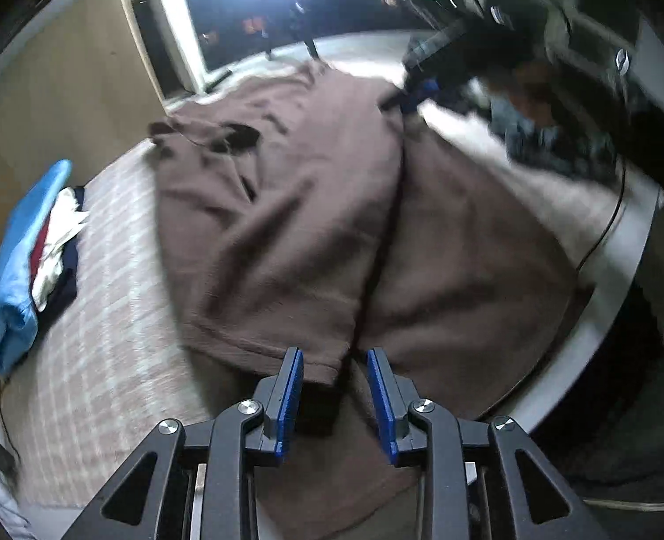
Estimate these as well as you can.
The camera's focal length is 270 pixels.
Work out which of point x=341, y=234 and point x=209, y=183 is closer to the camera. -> Should be point x=341, y=234.
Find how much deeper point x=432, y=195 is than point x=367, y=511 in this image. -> 12.3 centimeters behind.
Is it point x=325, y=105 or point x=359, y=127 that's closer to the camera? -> Point x=359, y=127 is closer.
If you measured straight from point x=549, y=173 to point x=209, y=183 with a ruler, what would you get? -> Somewhere around 41.7 centimeters.
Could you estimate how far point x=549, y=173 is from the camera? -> Depth: 26.0 centimeters.
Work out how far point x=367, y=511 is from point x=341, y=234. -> 19.5 centimeters
